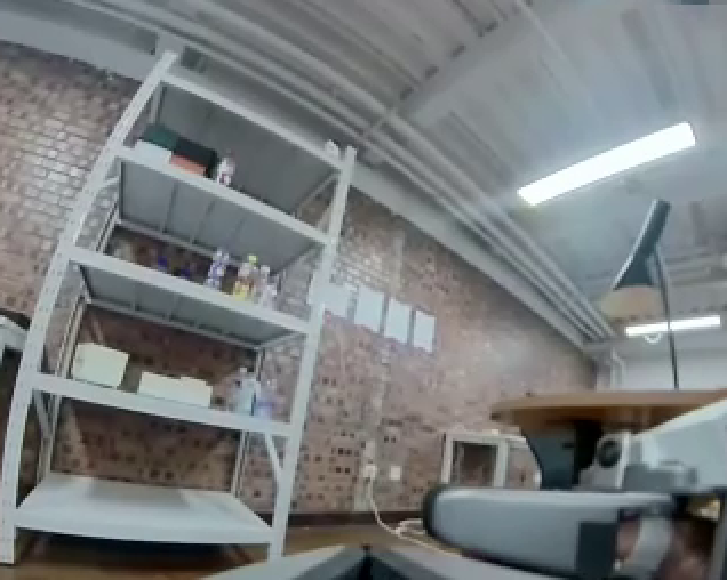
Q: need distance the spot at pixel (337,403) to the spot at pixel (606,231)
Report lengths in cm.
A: Roughly 309.4 centimeters.
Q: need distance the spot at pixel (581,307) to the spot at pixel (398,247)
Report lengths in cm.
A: Roughly 261.5 centimeters.
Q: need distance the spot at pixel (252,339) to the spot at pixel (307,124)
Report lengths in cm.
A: Roughly 167.7 centimeters.
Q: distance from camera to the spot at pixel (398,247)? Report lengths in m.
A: Around 2.659 meters.
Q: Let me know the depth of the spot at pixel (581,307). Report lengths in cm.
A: Estimated at 379.5 centimeters.
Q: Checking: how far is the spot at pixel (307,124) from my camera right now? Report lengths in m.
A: I'd say 2.512 meters.
